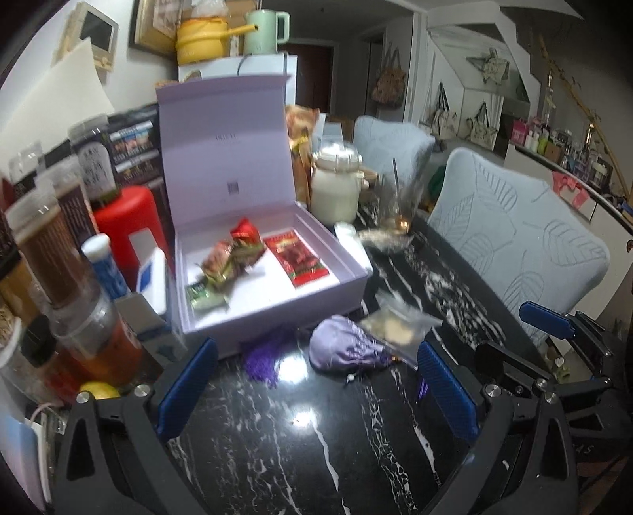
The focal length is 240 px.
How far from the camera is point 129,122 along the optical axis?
24.6 cm

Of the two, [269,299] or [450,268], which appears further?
[450,268]

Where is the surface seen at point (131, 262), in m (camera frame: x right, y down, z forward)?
(-0.231, -0.007, 0.242)

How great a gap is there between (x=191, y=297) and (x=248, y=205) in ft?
0.622

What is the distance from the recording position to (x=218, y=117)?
327 mm

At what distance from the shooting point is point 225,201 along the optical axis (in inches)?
14.85

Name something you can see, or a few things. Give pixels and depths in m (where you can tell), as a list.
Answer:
- clear bag [397, 326]
- open lavender box [273, 286]: 0.343 m
- black marble worktop [336, 448]: 0.182 m

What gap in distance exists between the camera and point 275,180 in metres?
0.407

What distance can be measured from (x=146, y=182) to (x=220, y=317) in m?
0.248

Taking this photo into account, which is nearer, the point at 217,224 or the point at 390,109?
the point at 217,224

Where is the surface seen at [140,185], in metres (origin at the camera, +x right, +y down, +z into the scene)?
(-0.275, -0.130, 0.295)

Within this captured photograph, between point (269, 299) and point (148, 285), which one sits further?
point (269, 299)

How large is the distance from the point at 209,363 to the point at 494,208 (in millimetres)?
570

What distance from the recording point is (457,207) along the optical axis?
48.8 cm

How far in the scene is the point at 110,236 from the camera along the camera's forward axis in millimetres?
210

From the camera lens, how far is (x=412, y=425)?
0.197 m

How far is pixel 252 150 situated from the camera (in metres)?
0.371

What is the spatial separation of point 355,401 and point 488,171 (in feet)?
1.779
